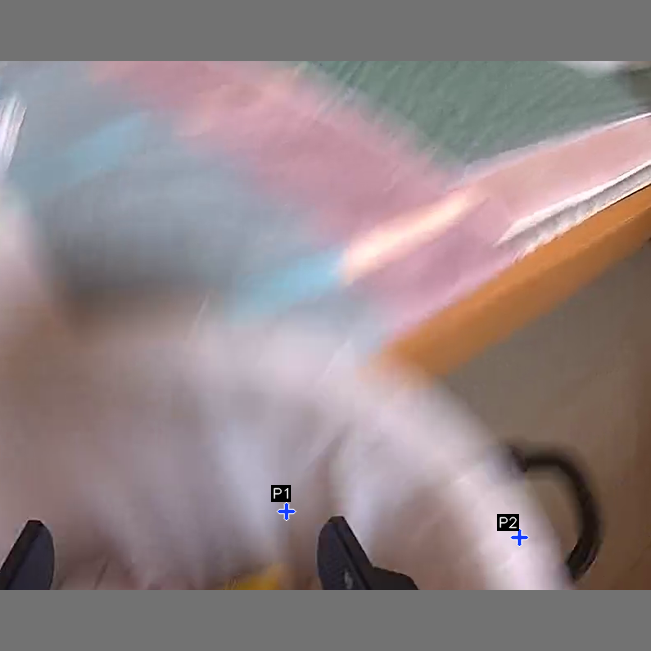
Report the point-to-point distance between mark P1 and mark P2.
10.8cm
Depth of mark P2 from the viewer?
13.8cm
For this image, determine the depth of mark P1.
20.9cm
